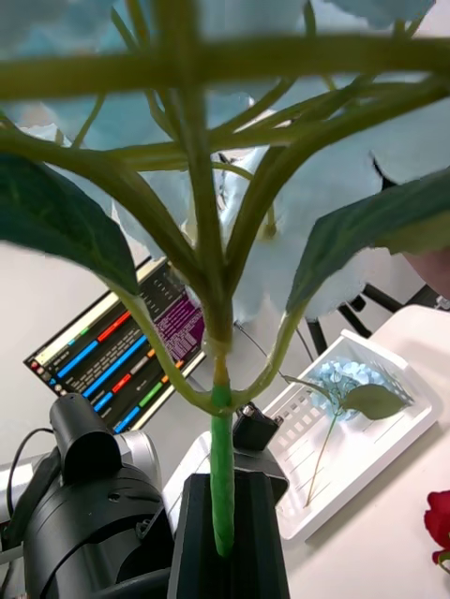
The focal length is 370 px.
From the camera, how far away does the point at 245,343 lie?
7.738ft

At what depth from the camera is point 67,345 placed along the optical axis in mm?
1869

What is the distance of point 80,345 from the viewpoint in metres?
1.890

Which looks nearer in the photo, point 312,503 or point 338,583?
point 338,583

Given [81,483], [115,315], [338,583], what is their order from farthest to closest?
1. [115,315]
2. [338,583]
3. [81,483]

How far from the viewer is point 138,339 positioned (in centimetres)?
200.2

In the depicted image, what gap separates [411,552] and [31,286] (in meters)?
2.221

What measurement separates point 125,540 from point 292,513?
578 mm

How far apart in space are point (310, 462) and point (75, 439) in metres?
0.632

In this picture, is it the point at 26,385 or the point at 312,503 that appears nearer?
the point at 312,503

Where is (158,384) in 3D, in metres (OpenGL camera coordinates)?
(-0.324, -0.442, -1.948)

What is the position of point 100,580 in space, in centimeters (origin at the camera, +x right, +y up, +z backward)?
(-6.0, -14.2, -18.4)

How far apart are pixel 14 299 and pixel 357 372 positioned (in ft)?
6.792

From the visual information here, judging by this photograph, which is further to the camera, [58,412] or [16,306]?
[16,306]

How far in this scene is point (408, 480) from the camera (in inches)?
22.25

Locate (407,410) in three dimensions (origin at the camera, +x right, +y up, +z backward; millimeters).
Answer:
(338, -199, -661)

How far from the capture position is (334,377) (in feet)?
2.449

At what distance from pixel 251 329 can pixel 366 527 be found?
5.935ft

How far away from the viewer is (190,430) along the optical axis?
2.480m

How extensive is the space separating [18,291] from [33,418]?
75.1 cm

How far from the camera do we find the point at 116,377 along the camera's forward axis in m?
1.884

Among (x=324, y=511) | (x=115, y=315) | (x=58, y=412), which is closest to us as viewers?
(x=58, y=412)

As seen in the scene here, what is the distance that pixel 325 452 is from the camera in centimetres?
74.4
